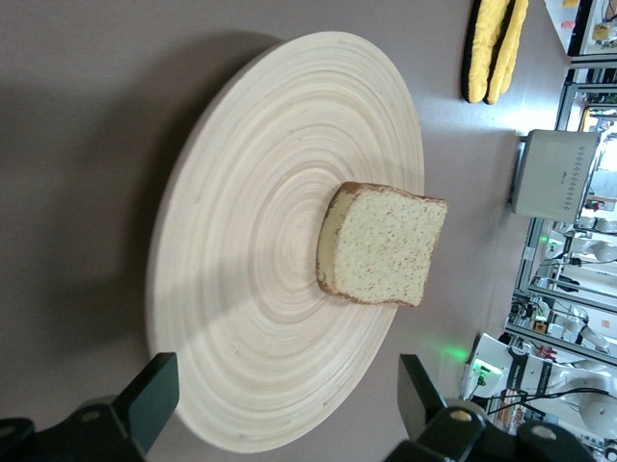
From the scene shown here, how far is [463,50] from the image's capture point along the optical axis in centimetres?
52.2

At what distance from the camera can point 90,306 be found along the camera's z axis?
0.185 meters

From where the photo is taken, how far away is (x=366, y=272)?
0.331m

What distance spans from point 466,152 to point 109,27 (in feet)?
1.937

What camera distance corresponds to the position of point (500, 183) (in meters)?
0.928

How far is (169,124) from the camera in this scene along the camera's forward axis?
19.8 cm

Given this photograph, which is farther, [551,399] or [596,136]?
[551,399]

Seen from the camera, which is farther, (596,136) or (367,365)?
(596,136)

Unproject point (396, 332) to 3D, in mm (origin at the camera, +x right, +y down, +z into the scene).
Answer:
(126, 145, 553)

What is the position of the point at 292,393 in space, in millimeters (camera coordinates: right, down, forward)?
(-15, 126, 295)

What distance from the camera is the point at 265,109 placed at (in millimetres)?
209

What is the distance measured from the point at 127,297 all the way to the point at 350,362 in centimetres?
22.2

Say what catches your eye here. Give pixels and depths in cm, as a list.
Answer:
- bread (381, 246): 33.6 cm
- plate (241, 289): 24.4 cm

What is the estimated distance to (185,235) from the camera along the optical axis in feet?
0.591

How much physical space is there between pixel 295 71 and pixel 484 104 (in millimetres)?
569

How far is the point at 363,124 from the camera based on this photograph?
0.301 meters

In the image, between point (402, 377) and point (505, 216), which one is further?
point (505, 216)

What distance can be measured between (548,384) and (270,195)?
1.158 meters
